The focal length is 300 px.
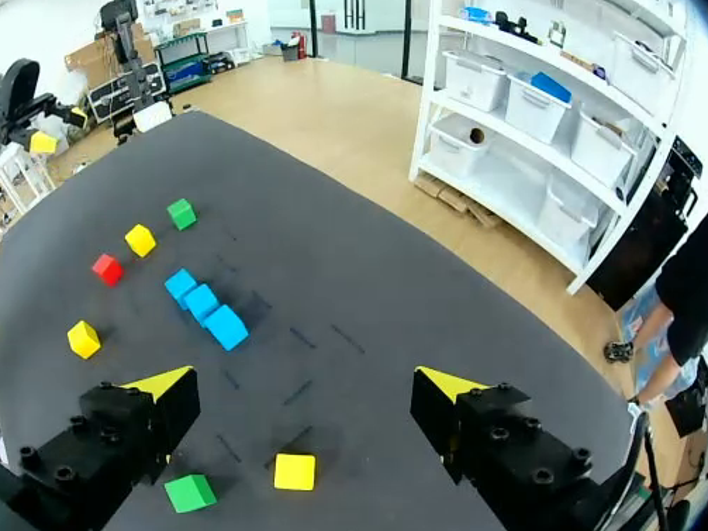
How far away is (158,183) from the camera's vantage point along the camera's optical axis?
0.447 m

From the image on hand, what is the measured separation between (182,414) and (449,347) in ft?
0.901

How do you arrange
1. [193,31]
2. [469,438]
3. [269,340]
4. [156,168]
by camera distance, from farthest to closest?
[193,31]
[156,168]
[269,340]
[469,438]

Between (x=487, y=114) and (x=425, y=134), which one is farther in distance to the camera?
(x=425, y=134)

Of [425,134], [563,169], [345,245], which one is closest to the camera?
[345,245]

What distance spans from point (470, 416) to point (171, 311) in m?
0.338

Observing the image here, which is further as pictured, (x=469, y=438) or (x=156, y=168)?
(x=156, y=168)

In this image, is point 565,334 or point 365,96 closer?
point 565,334

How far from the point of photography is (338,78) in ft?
8.952

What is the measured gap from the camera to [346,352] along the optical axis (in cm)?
29.0

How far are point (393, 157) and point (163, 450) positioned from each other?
1.901 meters

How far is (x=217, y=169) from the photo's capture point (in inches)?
18.63

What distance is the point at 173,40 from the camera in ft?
6.736

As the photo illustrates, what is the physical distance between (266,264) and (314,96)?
253.4cm

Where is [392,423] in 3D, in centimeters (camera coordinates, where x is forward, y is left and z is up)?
(24.8, -3.9, -14.6)

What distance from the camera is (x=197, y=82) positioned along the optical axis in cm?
256.9

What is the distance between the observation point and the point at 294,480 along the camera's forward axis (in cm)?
18.5

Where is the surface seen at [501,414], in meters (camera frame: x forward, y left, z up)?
(0.066, -0.041, -0.040)

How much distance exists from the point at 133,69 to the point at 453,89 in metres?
2.141

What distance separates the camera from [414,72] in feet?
8.834

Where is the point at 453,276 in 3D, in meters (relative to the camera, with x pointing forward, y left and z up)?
(0.356, -0.125, -0.014)

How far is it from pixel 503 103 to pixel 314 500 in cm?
155.3

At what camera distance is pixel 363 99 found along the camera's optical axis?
236.9cm
